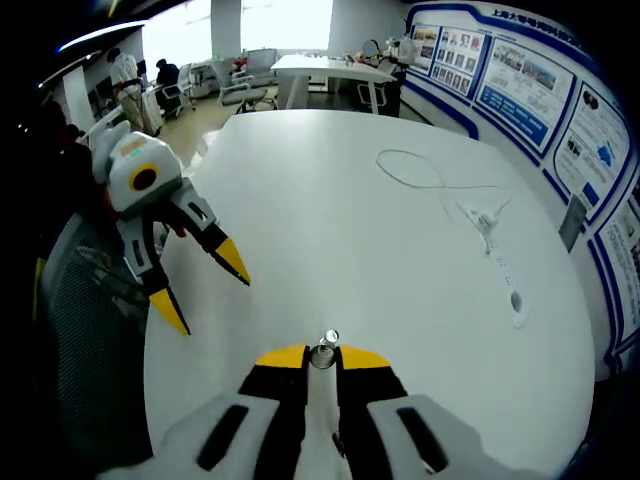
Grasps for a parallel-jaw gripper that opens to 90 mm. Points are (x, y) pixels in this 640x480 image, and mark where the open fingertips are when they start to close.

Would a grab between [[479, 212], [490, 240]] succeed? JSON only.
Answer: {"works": true}

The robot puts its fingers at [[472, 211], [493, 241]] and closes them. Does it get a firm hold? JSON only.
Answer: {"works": true}

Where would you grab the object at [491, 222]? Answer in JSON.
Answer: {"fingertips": [[474, 214], [493, 236]]}

